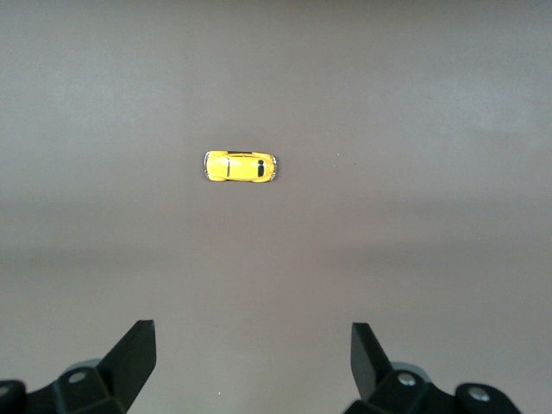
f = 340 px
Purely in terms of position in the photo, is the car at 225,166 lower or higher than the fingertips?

Higher

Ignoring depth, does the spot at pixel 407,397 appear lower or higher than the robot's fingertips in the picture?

Lower

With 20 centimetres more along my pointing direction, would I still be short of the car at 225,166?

Yep

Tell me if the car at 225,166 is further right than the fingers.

Nope

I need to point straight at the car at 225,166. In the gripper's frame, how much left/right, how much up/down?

Left by 6.6 centimetres; up by 8.3 centimetres

